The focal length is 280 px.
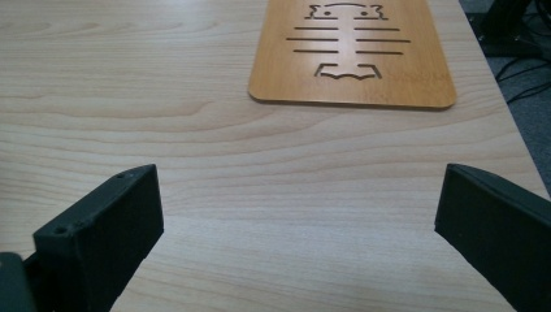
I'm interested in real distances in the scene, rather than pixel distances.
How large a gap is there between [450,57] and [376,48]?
0.179 feet

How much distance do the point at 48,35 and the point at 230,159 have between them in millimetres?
238

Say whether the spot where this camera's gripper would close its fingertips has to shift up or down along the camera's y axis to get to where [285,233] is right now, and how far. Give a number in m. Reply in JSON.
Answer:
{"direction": "down", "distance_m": 0.034}

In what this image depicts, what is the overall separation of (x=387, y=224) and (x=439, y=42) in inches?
6.19

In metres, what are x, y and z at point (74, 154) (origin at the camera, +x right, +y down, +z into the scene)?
(-0.132, -0.001, 0.185)

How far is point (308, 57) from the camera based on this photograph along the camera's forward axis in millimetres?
215

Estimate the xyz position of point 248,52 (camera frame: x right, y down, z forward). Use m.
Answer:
(-0.021, -0.084, 0.229)

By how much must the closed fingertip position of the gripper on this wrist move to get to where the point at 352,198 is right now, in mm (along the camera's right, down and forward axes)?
(34, 17, 42)

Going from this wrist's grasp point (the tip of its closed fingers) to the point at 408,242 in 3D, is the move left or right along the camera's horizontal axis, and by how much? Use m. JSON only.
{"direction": "right", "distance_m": 0.057}

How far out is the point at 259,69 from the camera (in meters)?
0.21

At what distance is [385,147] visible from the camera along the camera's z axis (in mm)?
170

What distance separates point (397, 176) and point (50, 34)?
12.88 inches

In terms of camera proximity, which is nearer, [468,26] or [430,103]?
[430,103]

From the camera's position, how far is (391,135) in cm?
17.5

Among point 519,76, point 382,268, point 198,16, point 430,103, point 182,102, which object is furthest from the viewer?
point 519,76

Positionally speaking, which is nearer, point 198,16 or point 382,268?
point 382,268

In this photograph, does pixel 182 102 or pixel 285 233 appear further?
pixel 182 102

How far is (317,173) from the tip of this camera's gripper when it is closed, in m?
0.05

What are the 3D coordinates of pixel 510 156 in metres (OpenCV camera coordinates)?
(0.136, 0.001, 0.161)

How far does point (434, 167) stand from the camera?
0.16 m

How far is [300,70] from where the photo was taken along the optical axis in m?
0.21

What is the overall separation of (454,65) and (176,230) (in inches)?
8.62

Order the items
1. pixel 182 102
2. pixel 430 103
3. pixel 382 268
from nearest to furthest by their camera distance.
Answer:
1. pixel 382 268
2. pixel 430 103
3. pixel 182 102

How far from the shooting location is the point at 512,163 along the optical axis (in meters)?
0.16

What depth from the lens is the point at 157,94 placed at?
0.689 ft

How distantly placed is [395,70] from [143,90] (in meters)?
0.19

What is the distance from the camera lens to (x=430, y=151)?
16.7cm
